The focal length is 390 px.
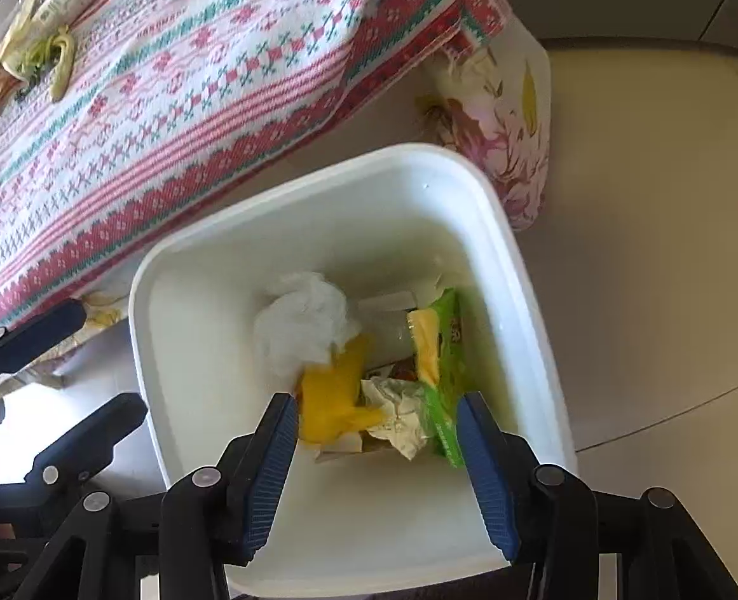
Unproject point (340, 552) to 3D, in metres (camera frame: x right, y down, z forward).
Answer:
(-0.018, 0.153, 0.202)

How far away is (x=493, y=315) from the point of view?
0.237 metres

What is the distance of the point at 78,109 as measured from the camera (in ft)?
0.640

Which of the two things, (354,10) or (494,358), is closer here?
(354,10)

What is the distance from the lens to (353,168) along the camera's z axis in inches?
7.68

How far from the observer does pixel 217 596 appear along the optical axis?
4.6 centimetres

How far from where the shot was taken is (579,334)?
398 millimetres

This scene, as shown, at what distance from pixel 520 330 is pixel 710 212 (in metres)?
0.461

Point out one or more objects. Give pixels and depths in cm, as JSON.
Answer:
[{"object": "pale tiled floor", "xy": [693, 300], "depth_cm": 37.0}, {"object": "crumpled cream paper", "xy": [394, 408], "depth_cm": 30.6}]

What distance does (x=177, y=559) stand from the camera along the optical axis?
51 mm

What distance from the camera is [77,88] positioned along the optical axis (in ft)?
0.665

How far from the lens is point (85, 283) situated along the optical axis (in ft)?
0.715

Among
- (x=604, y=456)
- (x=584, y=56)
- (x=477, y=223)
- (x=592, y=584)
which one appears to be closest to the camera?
(x=592, y=584)

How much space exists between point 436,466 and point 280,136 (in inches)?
11.36

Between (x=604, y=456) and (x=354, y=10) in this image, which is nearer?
(x=354, y=10)

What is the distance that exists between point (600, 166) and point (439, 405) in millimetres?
378

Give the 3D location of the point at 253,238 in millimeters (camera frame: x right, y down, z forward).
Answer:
(-71, -38, 231)

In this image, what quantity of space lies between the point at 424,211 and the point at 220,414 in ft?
0.666
